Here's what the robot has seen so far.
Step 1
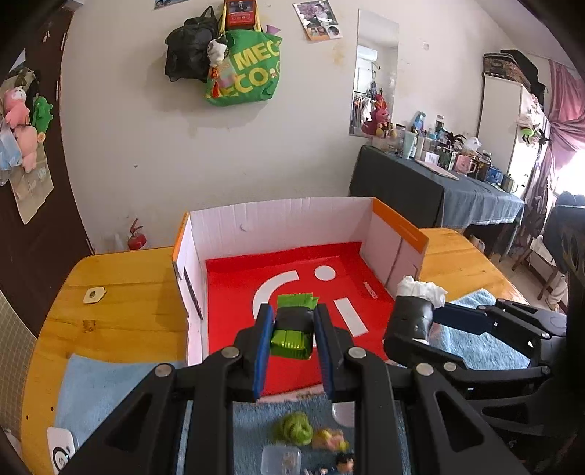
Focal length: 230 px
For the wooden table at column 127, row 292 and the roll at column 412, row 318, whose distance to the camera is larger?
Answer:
the wooden table
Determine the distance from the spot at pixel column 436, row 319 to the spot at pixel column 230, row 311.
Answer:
approximately 9.3 inches
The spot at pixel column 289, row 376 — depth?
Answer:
approximately 7.9 inches
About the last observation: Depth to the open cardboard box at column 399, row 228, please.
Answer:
approximately 11.0 inches
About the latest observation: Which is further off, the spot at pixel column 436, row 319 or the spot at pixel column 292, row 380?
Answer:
the spot at pixel column 292, row 380
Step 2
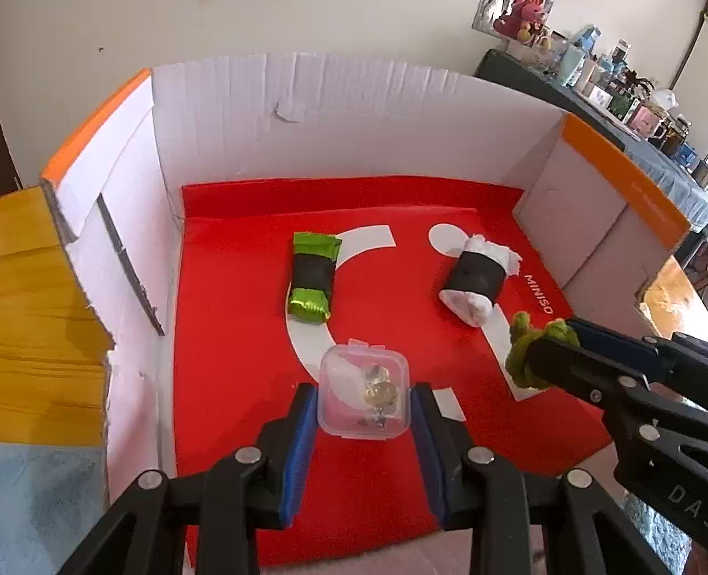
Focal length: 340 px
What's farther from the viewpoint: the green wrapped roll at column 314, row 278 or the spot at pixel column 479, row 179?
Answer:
the spot at pixel column 479, row 179
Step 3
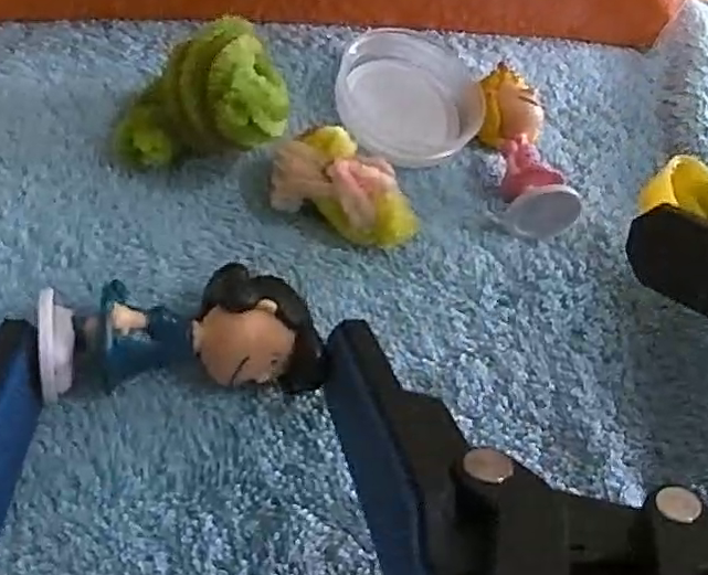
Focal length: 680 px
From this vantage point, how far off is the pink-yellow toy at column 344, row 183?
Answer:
approximately 5.7 inches
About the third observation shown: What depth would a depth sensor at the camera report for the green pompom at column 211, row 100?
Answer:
approximately 5.1 inches
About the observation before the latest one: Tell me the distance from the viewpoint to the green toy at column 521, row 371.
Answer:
approximately 5.4 inches
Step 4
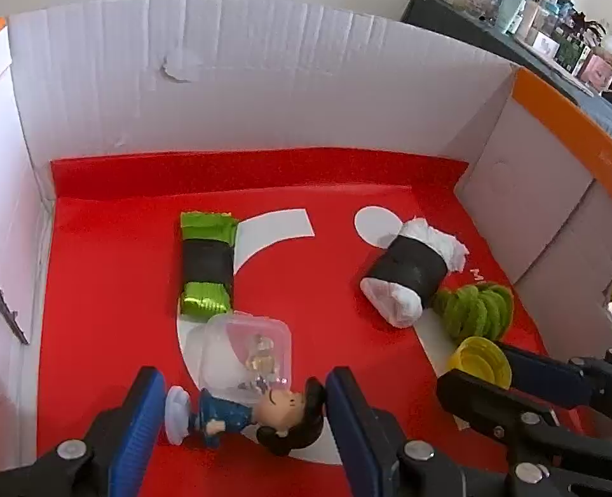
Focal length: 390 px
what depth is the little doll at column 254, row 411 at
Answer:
approximately 4.5 inches
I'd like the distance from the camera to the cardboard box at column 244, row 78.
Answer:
approximately 6.8 inches
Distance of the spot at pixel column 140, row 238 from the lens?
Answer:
approximately 6.9 inches
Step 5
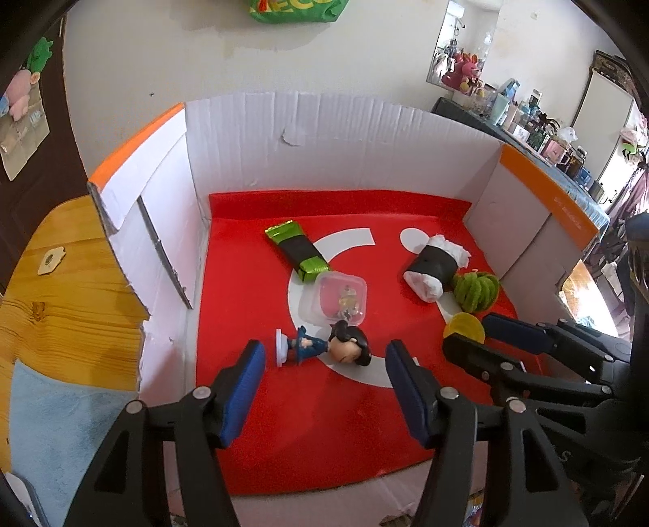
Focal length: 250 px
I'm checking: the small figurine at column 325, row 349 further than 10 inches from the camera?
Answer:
no
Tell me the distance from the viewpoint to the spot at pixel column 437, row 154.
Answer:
approximately 7.1 inches
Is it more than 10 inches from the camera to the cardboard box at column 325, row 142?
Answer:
no
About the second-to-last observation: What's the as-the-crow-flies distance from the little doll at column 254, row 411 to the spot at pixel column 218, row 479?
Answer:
approximately 1.2 inches
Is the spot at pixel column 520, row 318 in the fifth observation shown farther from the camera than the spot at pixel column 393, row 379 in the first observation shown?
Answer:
yes
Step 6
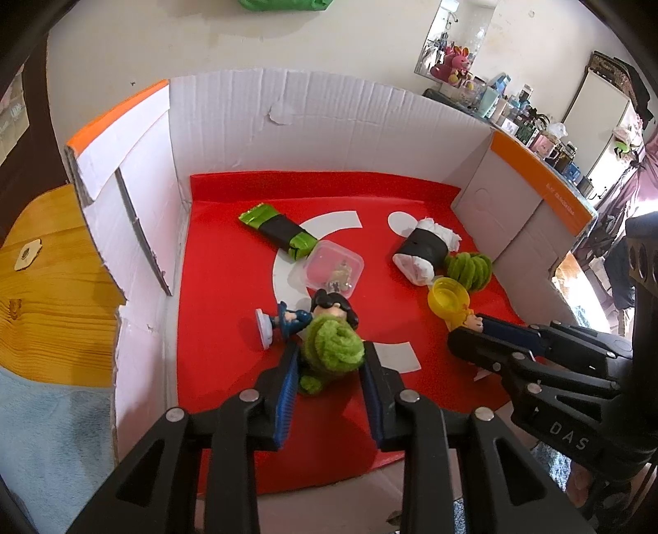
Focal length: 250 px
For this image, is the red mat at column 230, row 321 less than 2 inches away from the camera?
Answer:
no
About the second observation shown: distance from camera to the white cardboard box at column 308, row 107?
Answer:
approximately 6.7 inches
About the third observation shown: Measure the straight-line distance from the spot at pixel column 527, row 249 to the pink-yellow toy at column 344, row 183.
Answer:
approximately 2.2 inches
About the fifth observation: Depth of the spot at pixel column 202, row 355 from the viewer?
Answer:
approximately 5.1 inches
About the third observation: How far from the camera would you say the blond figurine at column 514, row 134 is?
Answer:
approximately 7.0 inches
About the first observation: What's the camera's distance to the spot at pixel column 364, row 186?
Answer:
approximately 49.7 inches
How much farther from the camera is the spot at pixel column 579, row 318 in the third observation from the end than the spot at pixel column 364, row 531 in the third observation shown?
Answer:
2.1 inches
